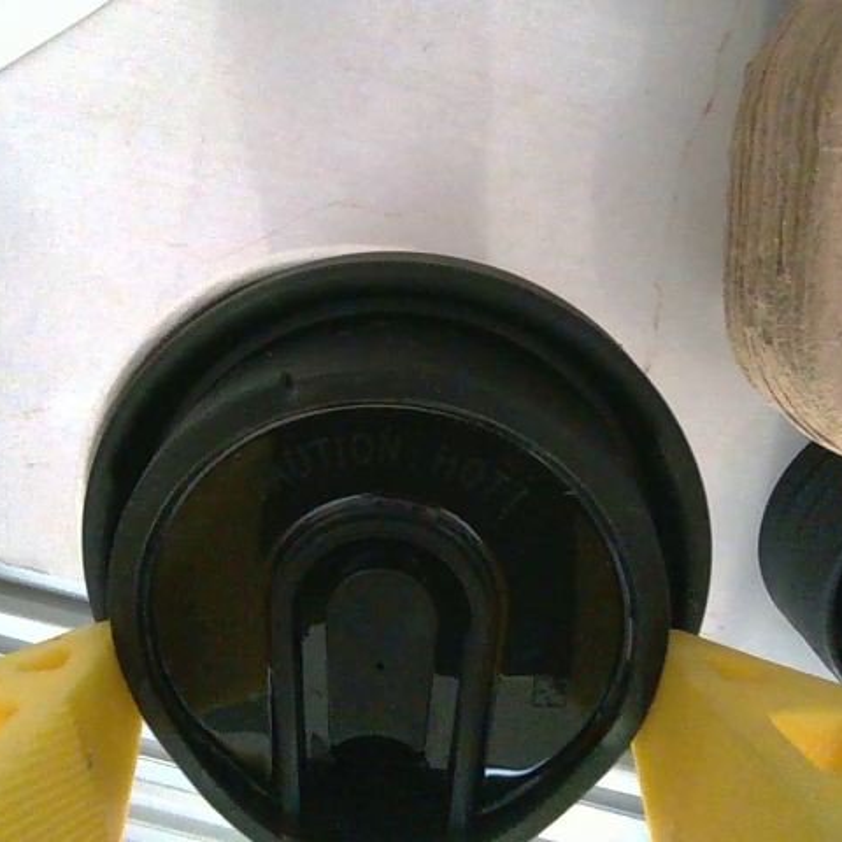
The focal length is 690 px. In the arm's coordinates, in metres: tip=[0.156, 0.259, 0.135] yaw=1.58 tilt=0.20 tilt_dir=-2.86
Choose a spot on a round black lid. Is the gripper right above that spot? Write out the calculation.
Round black lid: at (385, 527)
Going straight down, the gripper lands at: (390, 667)
Offset right in the picture ≈ 0.000 m
Offset up in the picture ≈ 0.025 m
Picture right, in the arm's axes = (cos(yaw), sin(yaw)) = (cos(1.58), sin(1.58)) = (-0.009, 1.000)
Picture up, in the arm's axes = (-sin(yaw), cos(yaw)) = (-1.000, -0.009)
Move = offset right · picture right + offset up · picture up = 0.000 · (-0.009, 1.000) + 0.025 · (-1.000, -0.009) = (-0.025, 0.000) m
Target = tip + move = (0.156, 0.259) + (-0.025, 0.000) = (0.131, 0.259) m
Length of the move = √((-0.025)² + 0.000²) = 0.025 m
Lined up (within 0.02 m)? 0.025 ≥ 0.02, so no
